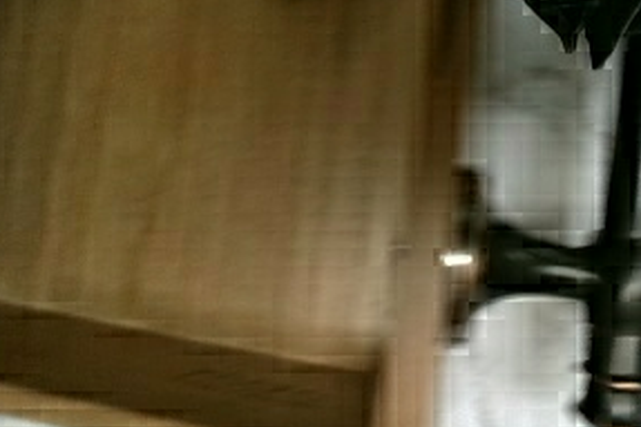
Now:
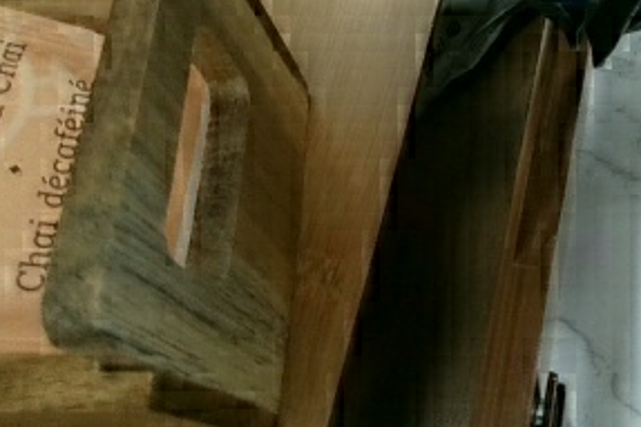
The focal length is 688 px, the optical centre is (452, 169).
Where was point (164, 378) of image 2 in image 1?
on the gripper
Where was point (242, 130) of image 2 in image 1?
out of view
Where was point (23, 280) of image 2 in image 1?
out of view
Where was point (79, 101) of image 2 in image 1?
out of view
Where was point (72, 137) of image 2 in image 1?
out of view
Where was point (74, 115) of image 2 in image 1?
out of view
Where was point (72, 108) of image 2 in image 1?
out of view
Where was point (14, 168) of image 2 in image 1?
out of view
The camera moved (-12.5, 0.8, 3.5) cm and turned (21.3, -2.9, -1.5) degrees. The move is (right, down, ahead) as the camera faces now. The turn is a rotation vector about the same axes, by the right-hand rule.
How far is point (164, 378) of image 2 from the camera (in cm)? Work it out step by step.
Same point in image 1: it moves with the camera, so can't triangulate
Depth by eye ≈ 9.0 cm
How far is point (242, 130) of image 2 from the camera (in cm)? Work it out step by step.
Same point in image 1: out of view, so can't triangulate
Depth by eye ≈ 12.1 cm
